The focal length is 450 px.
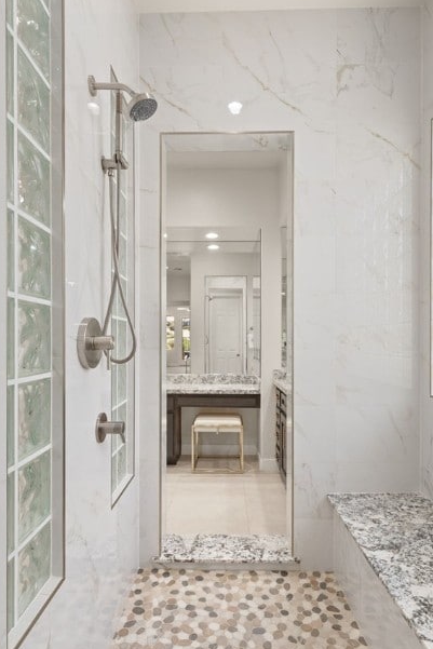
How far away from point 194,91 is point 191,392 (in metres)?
2.46

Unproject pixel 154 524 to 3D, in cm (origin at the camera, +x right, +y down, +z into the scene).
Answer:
(-32, 103, 228)

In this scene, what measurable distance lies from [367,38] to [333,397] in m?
1.83

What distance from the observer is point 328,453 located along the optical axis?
2293 mm

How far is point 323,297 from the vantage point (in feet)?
7.55

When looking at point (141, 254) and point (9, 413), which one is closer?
point (9, 413)

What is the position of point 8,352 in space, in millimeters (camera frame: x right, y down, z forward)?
(-467, 64, 1020)

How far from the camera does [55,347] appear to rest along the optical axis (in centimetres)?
126

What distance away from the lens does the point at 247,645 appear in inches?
66.2

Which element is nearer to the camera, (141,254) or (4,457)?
(4,457)

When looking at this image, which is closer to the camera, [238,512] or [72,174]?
[72,174]

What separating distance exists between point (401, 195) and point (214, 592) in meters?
2.14

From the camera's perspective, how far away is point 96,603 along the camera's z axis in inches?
59.8

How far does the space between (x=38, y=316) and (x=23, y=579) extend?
0.64 metres

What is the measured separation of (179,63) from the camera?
2355 mm

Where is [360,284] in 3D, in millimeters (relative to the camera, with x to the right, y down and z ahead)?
(735, -202, 2304)

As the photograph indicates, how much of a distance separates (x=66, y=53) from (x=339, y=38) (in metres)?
1.60

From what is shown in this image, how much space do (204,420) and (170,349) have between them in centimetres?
88

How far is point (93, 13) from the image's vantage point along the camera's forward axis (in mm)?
1593

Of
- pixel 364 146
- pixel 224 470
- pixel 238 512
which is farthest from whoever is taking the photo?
pixel 224 470

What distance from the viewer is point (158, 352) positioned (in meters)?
2.34

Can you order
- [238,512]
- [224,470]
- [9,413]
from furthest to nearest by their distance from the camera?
[224,470], [238,512], [9,413]

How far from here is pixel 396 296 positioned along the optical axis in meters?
2.31
